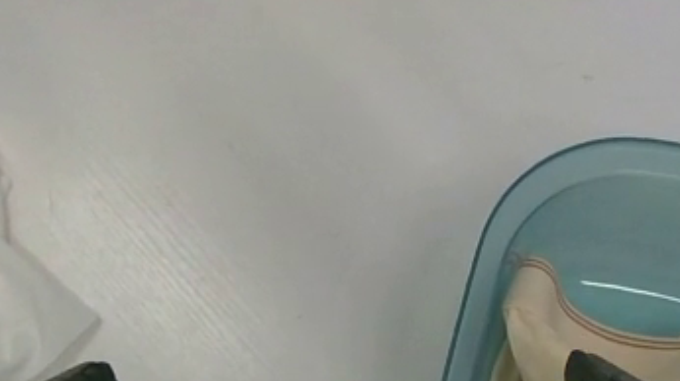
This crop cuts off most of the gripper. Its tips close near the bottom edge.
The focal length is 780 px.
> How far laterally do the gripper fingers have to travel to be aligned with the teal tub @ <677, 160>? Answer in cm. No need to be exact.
right by 14 cm
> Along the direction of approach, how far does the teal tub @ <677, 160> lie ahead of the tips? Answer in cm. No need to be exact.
~18 cm
